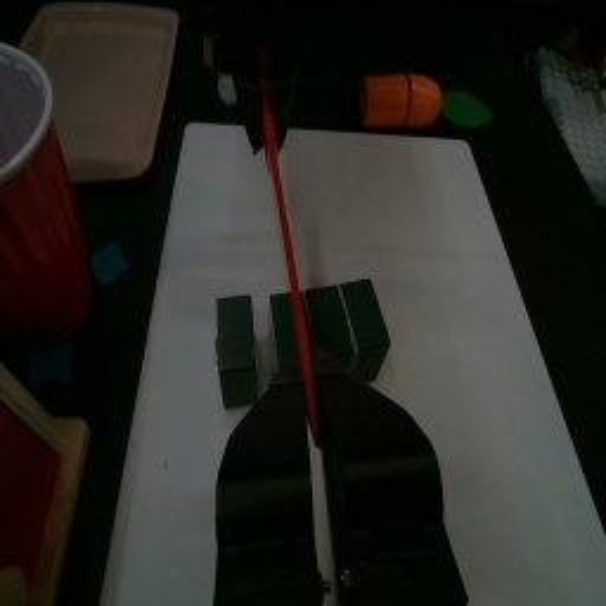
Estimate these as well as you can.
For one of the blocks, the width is 0.02 metres.
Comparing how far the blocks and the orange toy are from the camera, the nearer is the blocks.
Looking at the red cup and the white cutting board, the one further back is the white cutting board.
